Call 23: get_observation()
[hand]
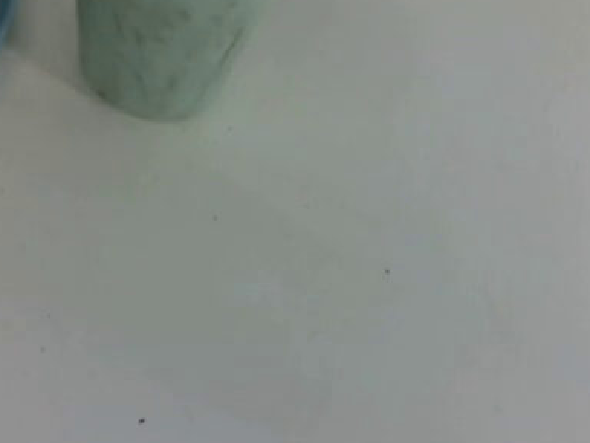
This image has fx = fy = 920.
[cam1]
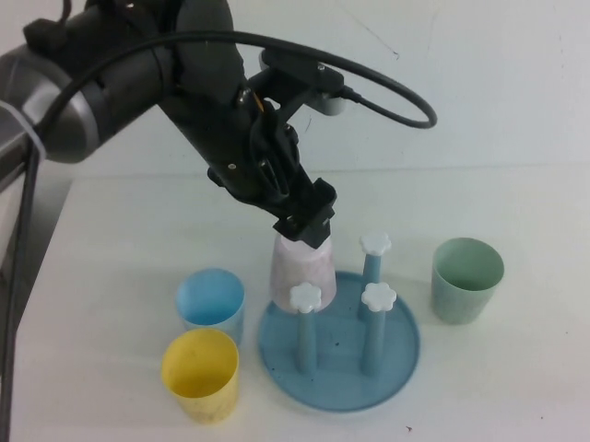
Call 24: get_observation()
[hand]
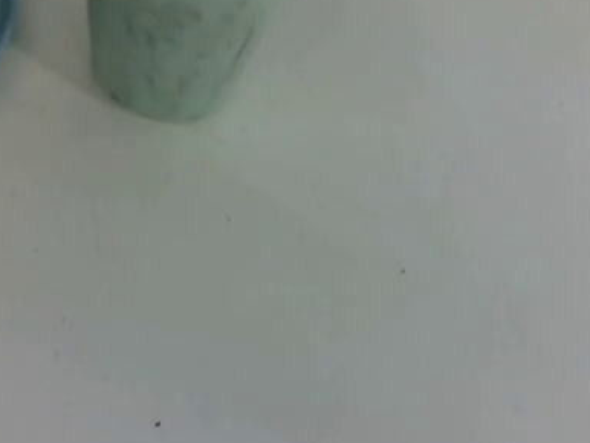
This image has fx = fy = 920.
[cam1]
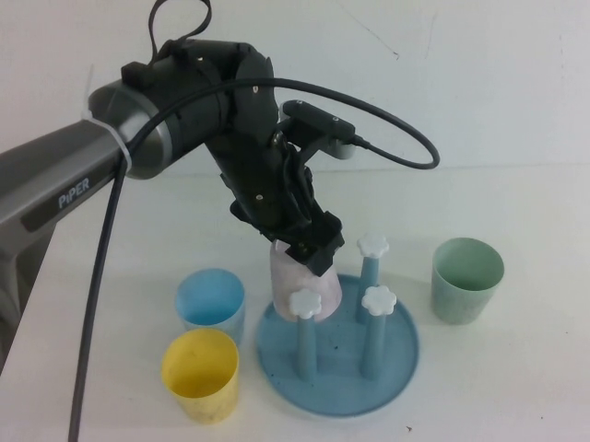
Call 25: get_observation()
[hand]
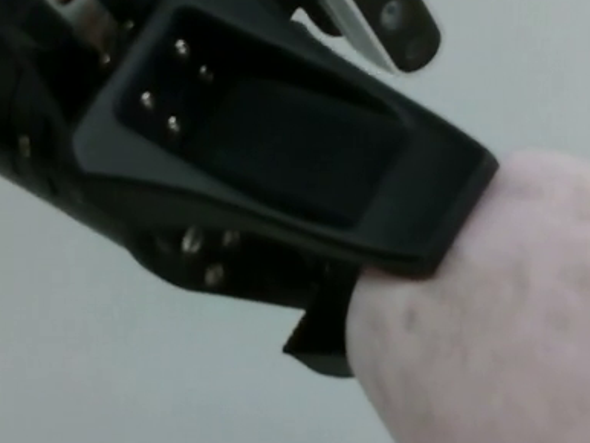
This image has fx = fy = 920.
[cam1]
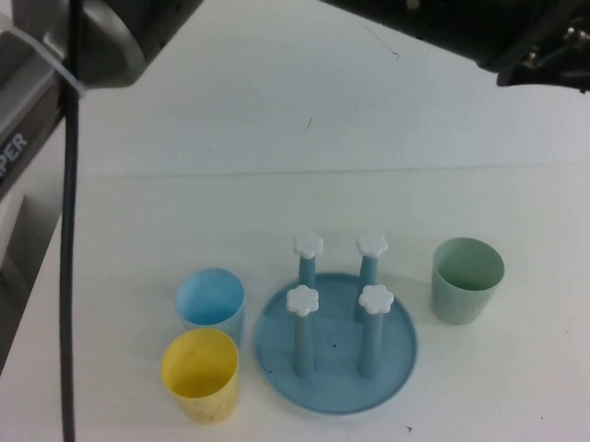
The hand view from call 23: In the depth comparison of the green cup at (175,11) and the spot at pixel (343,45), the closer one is the green cup at (175,11).
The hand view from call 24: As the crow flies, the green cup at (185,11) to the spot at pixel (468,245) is 14.9 centimetres.
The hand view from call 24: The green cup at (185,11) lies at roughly 30.9 centimetres from the camera.
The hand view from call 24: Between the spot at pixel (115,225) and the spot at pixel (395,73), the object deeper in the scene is the spot at pixel (395,73).
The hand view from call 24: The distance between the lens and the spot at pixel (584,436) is 34.3 centimetres.
